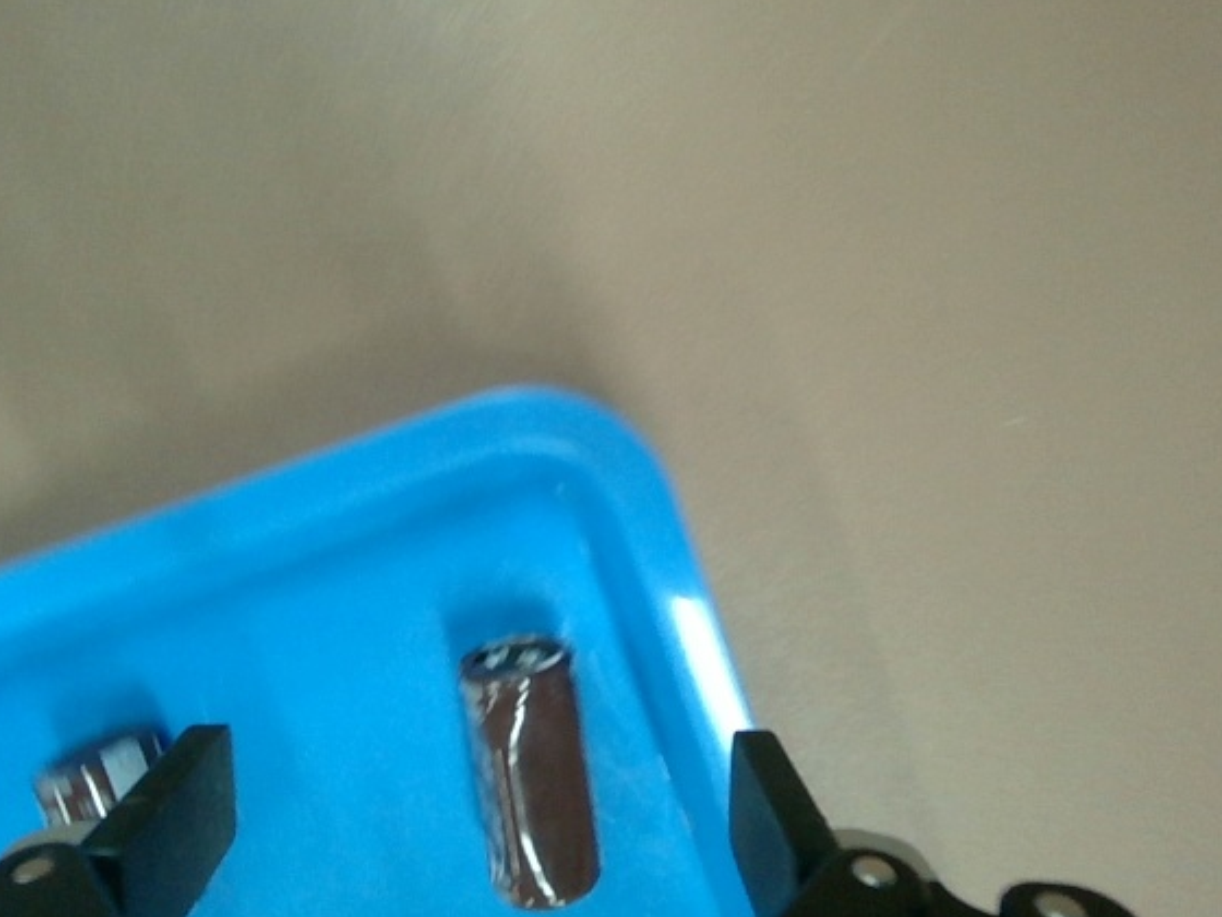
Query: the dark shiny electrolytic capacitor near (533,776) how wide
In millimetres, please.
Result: Around 28 mm across.
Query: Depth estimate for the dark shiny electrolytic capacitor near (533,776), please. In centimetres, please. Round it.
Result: The depth is 21 cm.
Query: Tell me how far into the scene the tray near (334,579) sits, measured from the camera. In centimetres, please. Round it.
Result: Somewhere near 23 cm.
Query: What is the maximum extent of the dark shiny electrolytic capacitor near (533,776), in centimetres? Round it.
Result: 7 cm, roughly.
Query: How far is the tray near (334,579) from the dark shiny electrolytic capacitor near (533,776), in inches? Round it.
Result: Straight line: 3 in.
